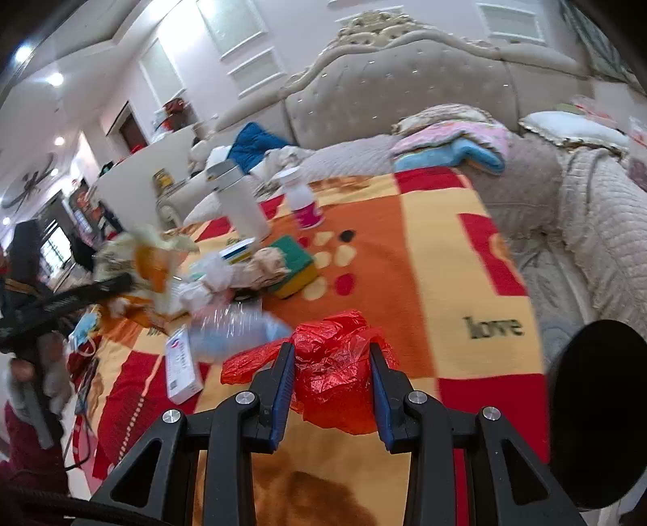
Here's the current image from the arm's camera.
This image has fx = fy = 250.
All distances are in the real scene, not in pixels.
- est. distance the spot at pixel (x=210, y=155) to the spot at pixel (x=116, y=220): 0.98 metres
- the spot at pixel (x=225, y=164)/the spot at pixel (x=116, y=220) closer to camera: the spot at pixel (x=225, y=164)
- nearer item, the spot at pixel (x=146, y=223) vs the spot at pixel (x=210, y=155): the spot at pixel (x=146, y=223)
- lens-to-spot at pixel (x=521, y=162) distance: 0.65 metres
- closer to camera (the spot at pixel (x=281, y=117) vs the spot at pixel (x=332, y=91)): the spot at pixel (x=332, y=91)
